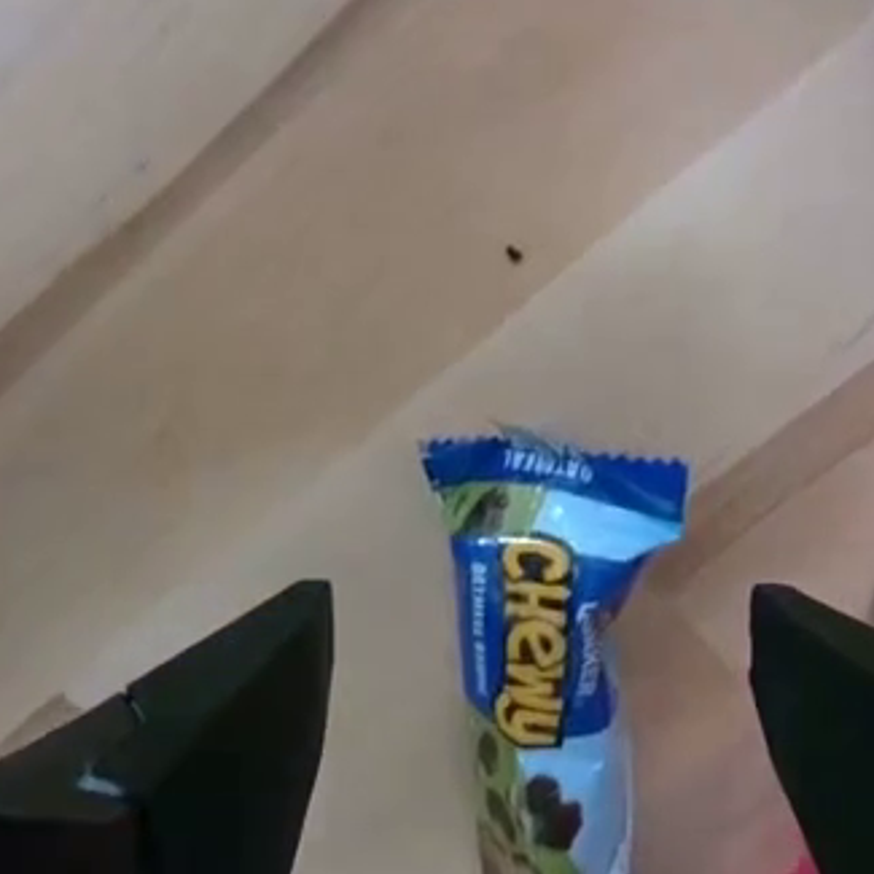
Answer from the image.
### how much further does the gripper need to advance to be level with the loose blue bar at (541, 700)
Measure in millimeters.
15 millimeters

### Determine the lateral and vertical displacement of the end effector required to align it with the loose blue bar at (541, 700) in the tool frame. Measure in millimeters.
2 millimeters right; 22 millimeters down

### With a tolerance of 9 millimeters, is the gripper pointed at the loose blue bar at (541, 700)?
no

